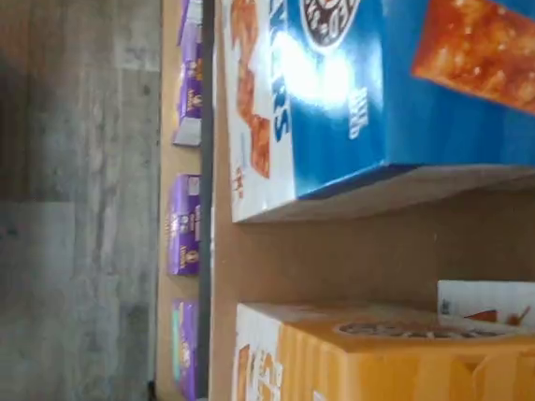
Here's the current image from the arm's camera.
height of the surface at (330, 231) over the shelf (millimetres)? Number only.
0
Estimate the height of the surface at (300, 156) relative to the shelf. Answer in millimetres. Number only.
142
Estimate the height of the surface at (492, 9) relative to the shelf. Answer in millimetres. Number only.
218
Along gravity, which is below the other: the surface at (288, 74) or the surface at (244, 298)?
surface at (244, 298)
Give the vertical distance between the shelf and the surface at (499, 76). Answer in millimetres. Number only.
218
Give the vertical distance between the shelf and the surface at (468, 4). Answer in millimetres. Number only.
217
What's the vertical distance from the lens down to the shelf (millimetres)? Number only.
330
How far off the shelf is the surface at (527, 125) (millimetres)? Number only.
217
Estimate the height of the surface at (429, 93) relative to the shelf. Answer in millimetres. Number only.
215
